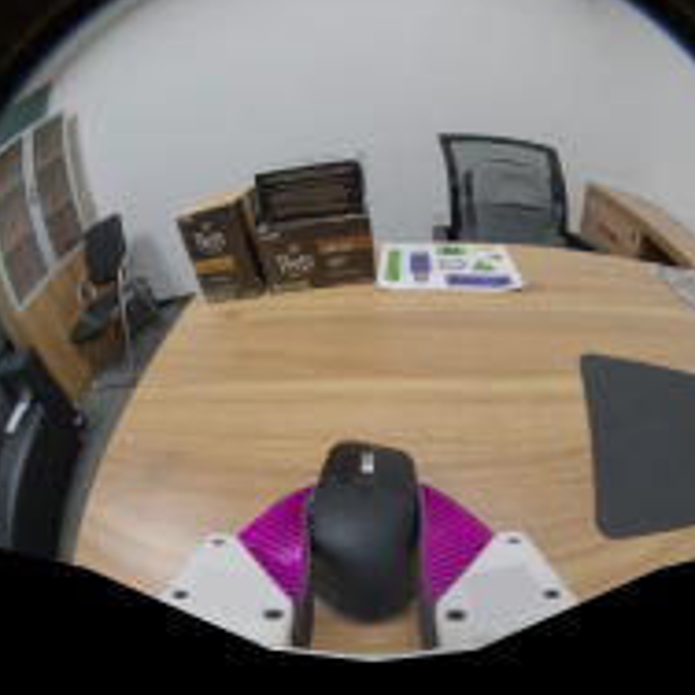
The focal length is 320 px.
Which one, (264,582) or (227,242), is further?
(227,242)

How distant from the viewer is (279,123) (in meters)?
1.253

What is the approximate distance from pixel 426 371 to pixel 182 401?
10.30 inches

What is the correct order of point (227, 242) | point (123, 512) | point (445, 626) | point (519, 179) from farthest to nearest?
point (519, 179) → point (227, 242) → point (123, 512) → point (445, 626)

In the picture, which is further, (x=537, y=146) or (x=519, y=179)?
(x=537, y=146)

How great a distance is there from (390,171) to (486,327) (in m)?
1.332

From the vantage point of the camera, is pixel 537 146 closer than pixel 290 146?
Yes

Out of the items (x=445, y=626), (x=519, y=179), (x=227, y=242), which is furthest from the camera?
(x=519, y=179)

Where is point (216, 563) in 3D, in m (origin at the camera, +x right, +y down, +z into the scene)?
(-0.044, 0.067, 0.079)

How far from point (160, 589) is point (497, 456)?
304 millimetres

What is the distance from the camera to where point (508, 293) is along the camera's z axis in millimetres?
381

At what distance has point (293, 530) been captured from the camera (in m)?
0.107

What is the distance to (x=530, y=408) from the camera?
9.96 inches

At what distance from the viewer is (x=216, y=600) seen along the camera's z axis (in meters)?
0.061

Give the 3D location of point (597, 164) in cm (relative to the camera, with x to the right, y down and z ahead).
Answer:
(126.7, -100.7, 107.8)

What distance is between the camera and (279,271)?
1.383 feet

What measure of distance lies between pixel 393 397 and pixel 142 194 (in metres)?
2.040

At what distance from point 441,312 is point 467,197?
58.5cm

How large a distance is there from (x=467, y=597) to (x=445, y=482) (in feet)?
0.544

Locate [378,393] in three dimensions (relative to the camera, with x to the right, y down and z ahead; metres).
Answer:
(0.028, 0.042, 0.293)

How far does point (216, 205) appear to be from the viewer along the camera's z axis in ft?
1.168

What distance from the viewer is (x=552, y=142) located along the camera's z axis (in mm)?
1092

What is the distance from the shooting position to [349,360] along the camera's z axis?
1.083 ft
